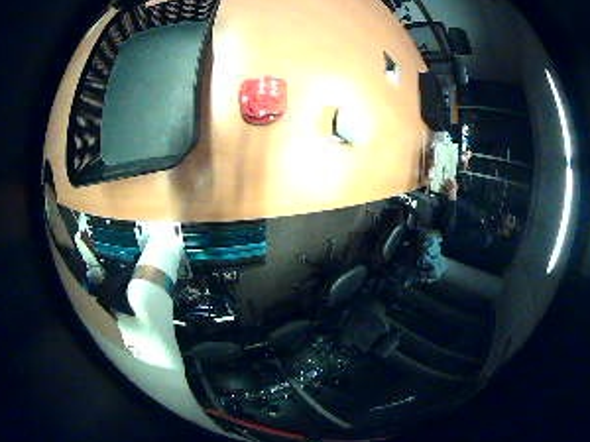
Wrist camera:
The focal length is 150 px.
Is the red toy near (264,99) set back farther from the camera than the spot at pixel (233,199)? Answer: no
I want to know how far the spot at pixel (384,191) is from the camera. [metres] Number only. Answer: 0.670
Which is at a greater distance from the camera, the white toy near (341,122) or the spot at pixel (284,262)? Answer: spot at pixel (284,262)
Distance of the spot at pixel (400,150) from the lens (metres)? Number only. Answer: 0.626
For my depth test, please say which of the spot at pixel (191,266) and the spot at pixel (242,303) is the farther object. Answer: spot at pixel (242,303)
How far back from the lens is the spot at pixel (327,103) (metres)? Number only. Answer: 0.330
